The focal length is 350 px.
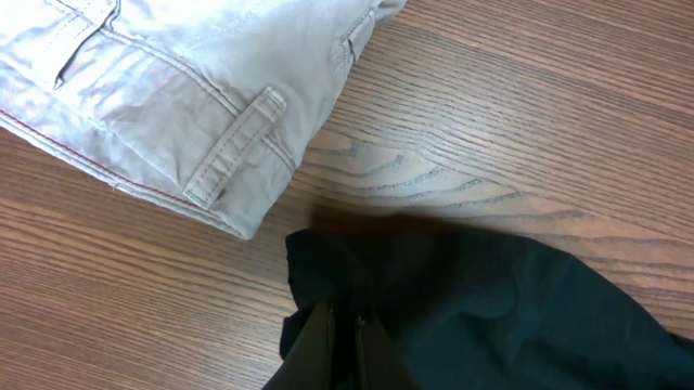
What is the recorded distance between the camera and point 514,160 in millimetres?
265

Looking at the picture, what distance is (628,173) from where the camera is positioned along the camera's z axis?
0.267 m

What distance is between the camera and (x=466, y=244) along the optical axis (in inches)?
10.41

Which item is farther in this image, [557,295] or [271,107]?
[557,295]

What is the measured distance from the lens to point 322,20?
141 millimetres

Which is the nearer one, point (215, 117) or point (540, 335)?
point (215, 117)

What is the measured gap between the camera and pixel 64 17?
161 mm

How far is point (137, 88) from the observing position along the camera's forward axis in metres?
0.143

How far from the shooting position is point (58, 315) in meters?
0.278

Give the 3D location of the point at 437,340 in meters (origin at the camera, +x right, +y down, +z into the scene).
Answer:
(0.070, 0.114, 0.277)

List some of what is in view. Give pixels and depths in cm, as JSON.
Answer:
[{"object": "black cloth", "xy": [455, 293], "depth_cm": 25.8}]

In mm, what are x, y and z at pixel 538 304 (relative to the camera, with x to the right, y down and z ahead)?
(147, 84, 271)

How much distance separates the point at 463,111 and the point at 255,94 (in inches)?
6.77

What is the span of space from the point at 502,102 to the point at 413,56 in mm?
74

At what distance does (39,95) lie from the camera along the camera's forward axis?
0.599ft

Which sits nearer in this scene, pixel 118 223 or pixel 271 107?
pixel 271 107

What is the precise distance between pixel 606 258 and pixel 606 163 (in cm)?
7.6

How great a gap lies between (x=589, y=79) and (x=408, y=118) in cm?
13.7
